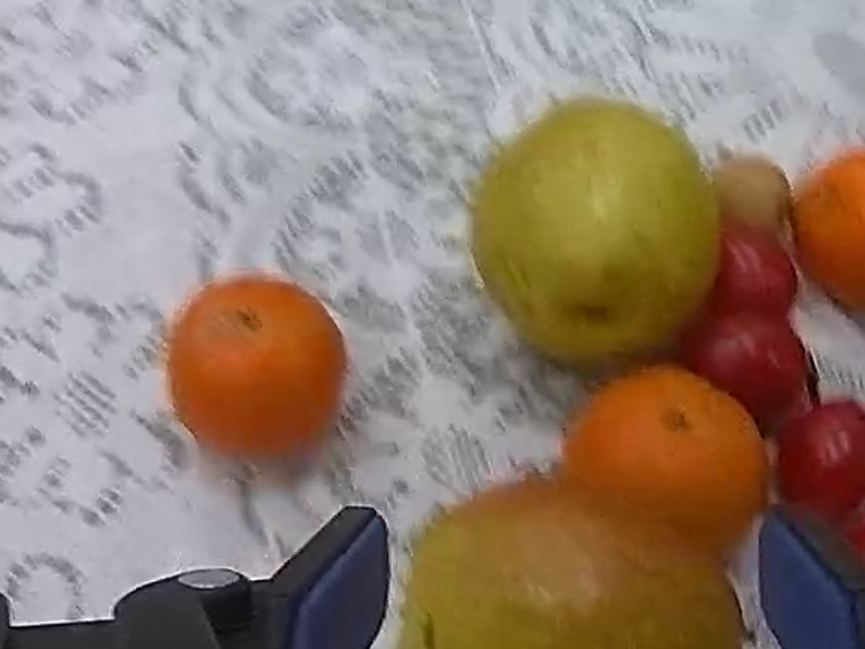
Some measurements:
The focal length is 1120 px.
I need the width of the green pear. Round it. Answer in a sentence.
The real-world width of the green pear is close to 6cm.

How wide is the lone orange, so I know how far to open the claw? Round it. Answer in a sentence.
The span of the lone orange from edge to edge is 4cm.

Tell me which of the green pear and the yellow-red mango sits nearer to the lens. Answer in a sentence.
In this photo, of the green pear and the yellow-red mango, the one closer to the camera is the yellow-red mango.

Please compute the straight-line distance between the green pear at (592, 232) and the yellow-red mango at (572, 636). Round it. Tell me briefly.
Straight-line distance, the green pear to the yellow-red mango: 10cm.

